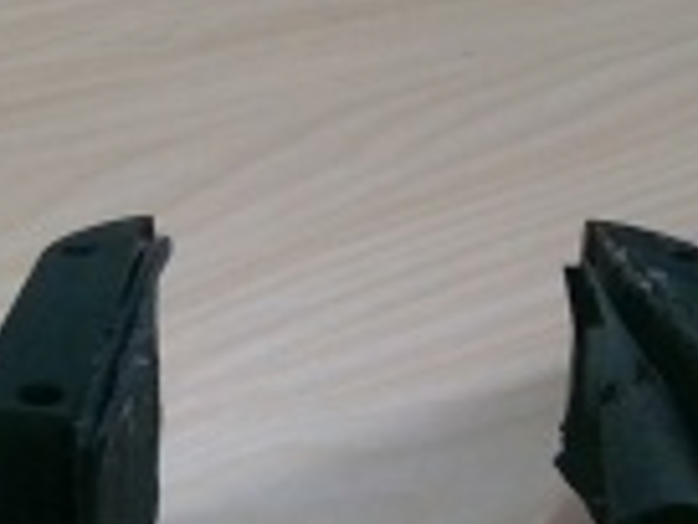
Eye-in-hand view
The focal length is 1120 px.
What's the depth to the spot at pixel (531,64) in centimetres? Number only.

40.8

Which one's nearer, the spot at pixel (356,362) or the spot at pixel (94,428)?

spot at pixel (94,428)

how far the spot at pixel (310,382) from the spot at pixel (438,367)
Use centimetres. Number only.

3.7

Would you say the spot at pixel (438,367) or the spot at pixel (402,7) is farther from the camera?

spot at pixel (402,7)

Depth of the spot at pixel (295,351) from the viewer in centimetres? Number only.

29.8

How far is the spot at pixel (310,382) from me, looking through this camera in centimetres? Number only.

29.3

